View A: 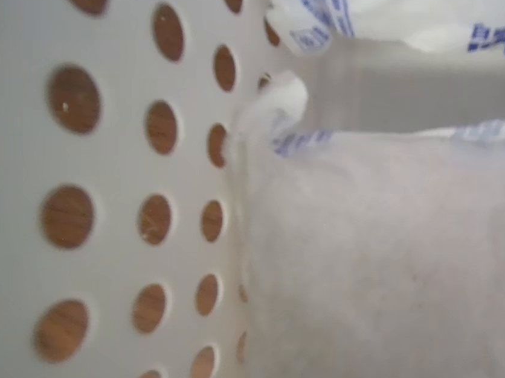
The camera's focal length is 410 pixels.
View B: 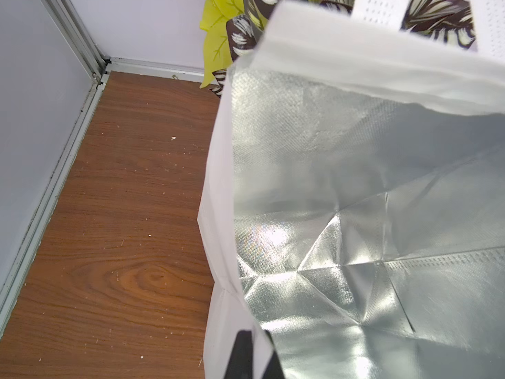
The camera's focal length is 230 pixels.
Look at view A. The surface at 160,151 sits 8.5 cm from the camera.
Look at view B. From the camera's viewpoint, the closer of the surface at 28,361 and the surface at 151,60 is the surface at 28,361.
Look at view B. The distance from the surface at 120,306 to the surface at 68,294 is 7.7 cm.
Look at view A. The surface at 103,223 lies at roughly 7.6 cm from the camera.
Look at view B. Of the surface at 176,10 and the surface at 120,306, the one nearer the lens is the surface at 120,306.
